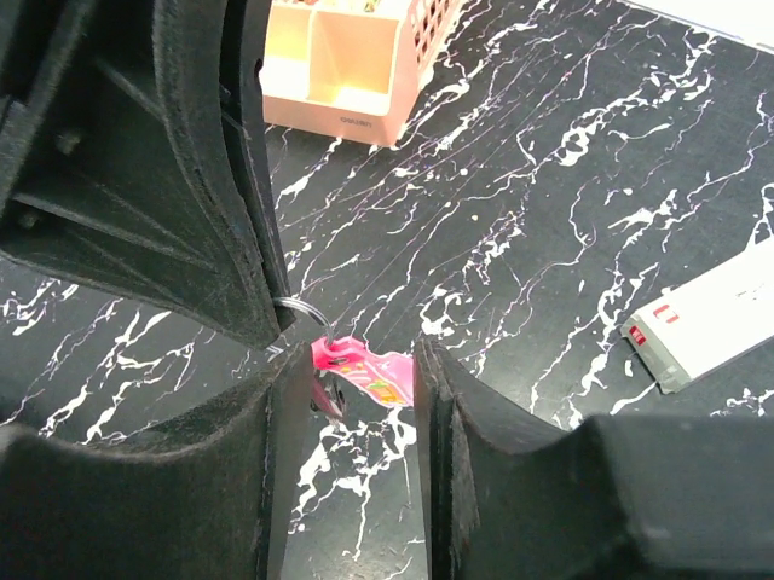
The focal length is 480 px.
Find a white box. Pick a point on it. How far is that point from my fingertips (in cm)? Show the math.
Where the fingertips would meet: pixel (361, 348), depth ≈ 14.9 cm
White box: pixel (714, 317), depth ≈ 30.1 cm
Ahead = object depth - fingertip depth = 30.1 - 14.9 = 15.2 cm
Right of the fingertips ≈ 21.7 cm
Down from the fingertips ≈ -0.2 cm
Total distance = sqrt(ahead^2 + right^2 + down^2) = sqrt(15.2^2 + 21.7^2 + (-0.2)^2) = 26.5 cm
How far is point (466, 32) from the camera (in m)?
0.492
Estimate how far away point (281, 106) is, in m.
0.453
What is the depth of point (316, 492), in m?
0.333
